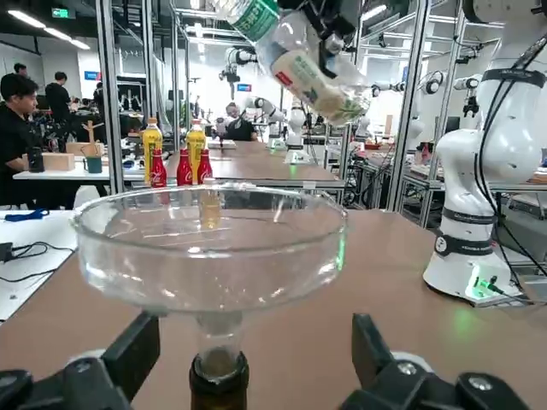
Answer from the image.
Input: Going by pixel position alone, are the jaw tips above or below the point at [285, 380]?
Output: above
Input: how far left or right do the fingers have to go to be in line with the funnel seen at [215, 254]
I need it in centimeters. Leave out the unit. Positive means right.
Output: -1.1
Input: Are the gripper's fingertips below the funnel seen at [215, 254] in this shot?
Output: yes
